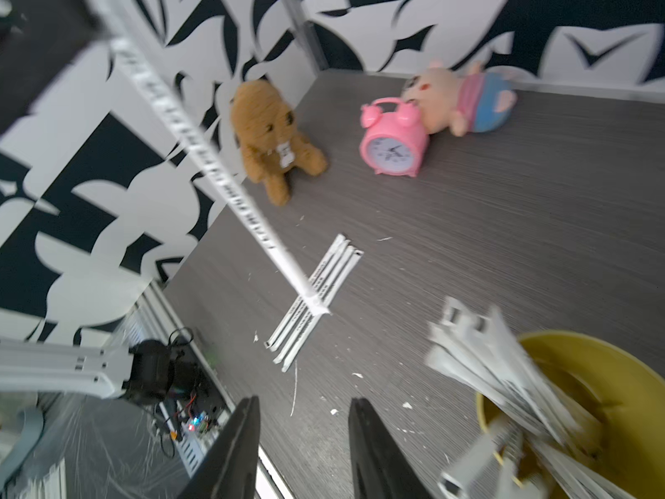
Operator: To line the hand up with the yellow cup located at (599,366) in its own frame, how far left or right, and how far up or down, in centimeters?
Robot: 23.4 cm to the right / 9.0 cm down
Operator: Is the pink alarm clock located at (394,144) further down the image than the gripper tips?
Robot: No
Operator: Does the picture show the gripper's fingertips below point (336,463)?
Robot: No
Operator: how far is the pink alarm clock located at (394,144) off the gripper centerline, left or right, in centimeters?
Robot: 13.6 cm to the right
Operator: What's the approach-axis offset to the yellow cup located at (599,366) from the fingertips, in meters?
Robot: Roughly 0.102 m
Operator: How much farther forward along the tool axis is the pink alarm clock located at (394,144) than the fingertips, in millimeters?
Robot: Roughly 421 mm
